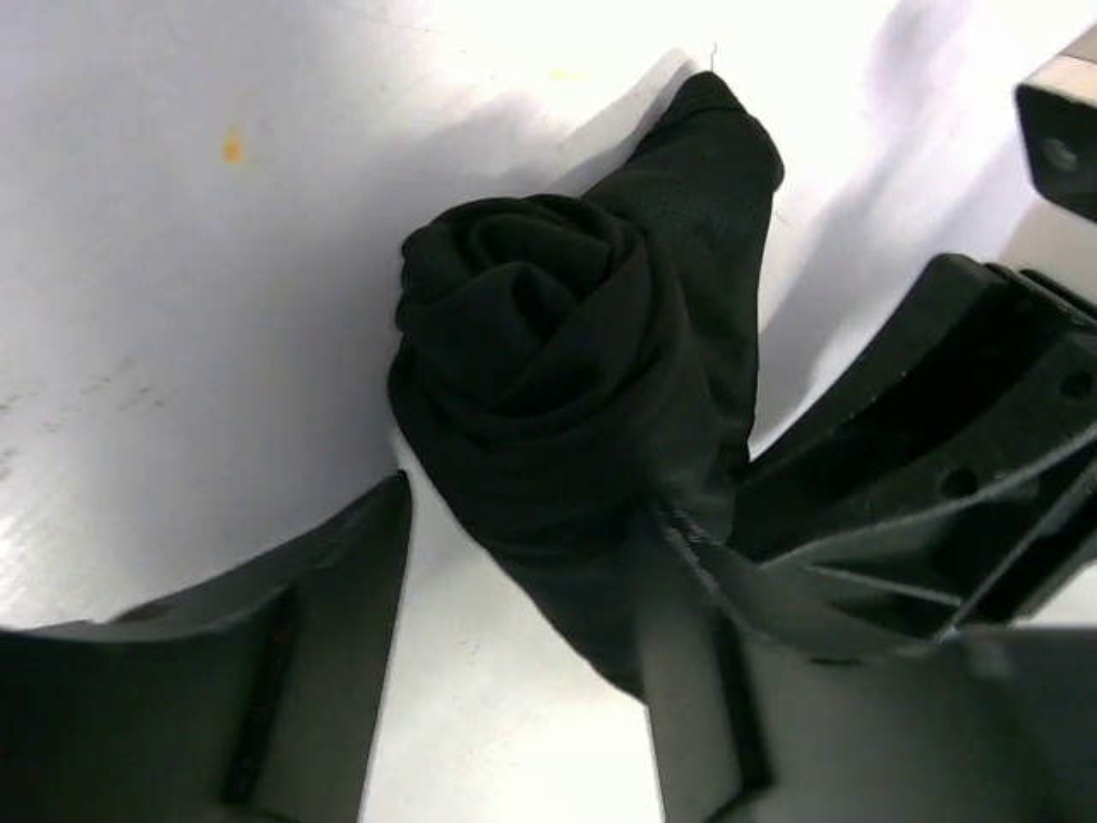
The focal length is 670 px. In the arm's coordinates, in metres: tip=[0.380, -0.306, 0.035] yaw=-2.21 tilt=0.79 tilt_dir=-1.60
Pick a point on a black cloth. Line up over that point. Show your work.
Black cloth: pixel (573, 378)
Spot straight below the gripper: (519, 495)
Offset right in the picture: about 0.000 m
Offset up in the picture: about 0.034 m
Picture right, in the arm's axes = (cos(yaw), sin(yaw)) = (cos(-2.21), sin(-2.21)) = (-0.597, -0.803)
Picture up, in the arm's axes = (-sin(yaw), cos(yaw)) = (0.803, -0.597)
Move = offset right * picture right + offset up * picture up = 0.000 * (-0.597, -0.803) + 0.034 * (0.803, -0.597) = (0.027, -0.020) m
Target = tip + move = (0.380, -0.306) + (0.027, -0.020) = (0.407, -0.326) m
Length of the move = sqrt(0.027^2 + (-0.020)^2) = 0.034 m
Lined up to begin with (within 0.02 m)? 0.034 >= 0.02, so no
